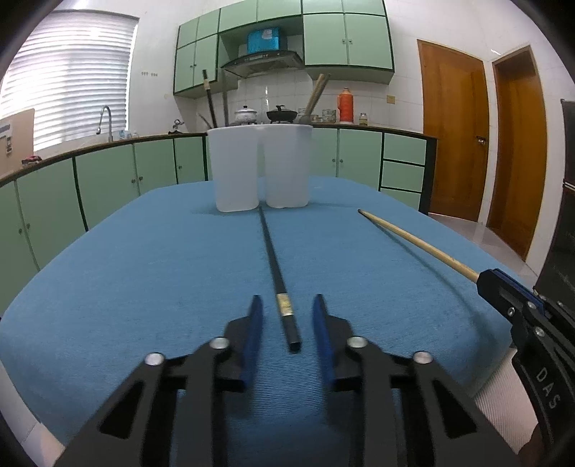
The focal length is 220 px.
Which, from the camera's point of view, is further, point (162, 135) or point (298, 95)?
point (298, 95)

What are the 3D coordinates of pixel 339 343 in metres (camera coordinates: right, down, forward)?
(0.021, 0.040, 0.082)

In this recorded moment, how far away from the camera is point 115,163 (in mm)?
1049

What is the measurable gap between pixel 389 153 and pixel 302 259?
169.9 centimetres

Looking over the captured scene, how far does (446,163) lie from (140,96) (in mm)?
3233

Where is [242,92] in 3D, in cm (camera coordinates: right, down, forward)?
(-52.6, -175.6, 206.9)

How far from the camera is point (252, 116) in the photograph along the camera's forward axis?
6.287 ft

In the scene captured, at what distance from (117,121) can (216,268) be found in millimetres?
2217

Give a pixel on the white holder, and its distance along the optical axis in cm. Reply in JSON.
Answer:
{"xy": [287, 167], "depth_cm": 29.5}

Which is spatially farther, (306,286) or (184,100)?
(184,100)

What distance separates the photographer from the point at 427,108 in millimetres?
1591

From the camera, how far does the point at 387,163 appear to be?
154.6cm

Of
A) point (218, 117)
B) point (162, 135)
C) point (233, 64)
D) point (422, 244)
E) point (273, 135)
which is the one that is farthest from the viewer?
point (218, 117)

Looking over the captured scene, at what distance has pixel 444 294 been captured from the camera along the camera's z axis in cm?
13.8

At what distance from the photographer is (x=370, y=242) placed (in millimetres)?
219

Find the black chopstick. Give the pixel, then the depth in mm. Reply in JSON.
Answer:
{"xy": [273, 266], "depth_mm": 172}

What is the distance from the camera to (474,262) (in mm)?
178

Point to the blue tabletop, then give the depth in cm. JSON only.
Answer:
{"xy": [144, 273], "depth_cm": 16.1}

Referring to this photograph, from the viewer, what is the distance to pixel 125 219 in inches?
11.90

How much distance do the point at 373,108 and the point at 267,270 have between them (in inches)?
90.65
